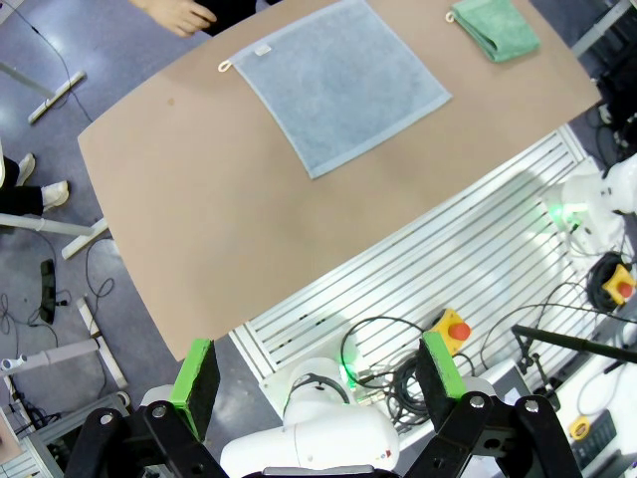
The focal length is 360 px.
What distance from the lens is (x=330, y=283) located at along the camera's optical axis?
80.9cm

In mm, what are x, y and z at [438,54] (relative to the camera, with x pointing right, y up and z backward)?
(270, 425, -694)

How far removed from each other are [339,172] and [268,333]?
0.397 m

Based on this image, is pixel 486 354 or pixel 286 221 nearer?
pixel 286 221

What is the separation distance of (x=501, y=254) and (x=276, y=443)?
66.5 centimetres

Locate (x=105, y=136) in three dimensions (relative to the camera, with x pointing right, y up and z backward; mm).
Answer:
(-502, 257, -727)

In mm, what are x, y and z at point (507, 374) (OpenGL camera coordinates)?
(431, -293, -703)

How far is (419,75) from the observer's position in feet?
2.273

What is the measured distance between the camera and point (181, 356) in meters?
0.681

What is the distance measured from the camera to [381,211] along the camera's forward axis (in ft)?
2.223

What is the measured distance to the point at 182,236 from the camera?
69.7cm

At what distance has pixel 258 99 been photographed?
0.709m

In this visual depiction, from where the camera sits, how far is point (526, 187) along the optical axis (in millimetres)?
798

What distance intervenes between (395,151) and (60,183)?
1811 mm

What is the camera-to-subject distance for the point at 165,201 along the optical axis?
0.705 m

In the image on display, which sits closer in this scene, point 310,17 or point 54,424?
point 310,17

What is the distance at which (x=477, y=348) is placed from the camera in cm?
78.1

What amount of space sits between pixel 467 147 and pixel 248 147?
447 mm

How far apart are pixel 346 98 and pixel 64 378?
2043 mm

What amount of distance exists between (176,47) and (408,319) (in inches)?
72.67

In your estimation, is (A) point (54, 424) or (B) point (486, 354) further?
(A) point (54, 424)
